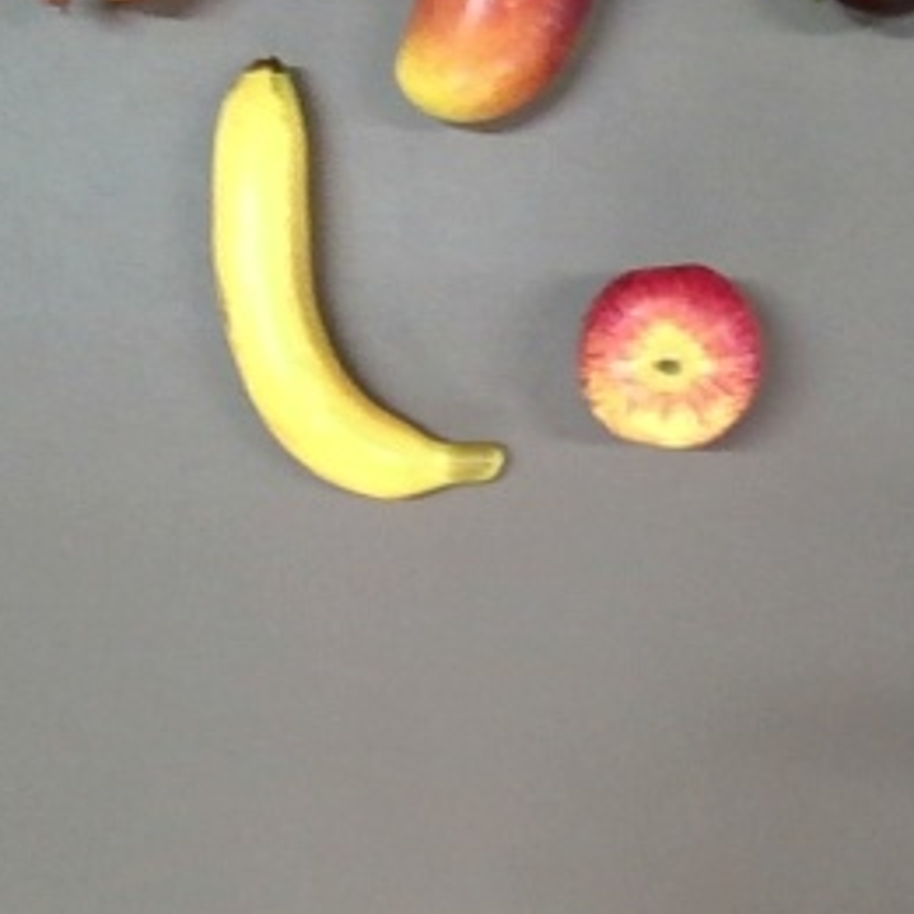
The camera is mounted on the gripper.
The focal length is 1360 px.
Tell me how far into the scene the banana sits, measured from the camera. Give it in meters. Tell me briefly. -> The banana sits 0.572 metres from the camera.
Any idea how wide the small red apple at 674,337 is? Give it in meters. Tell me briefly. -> The real-world width of the small red apple at 674,337 is close to 0.071 metres.
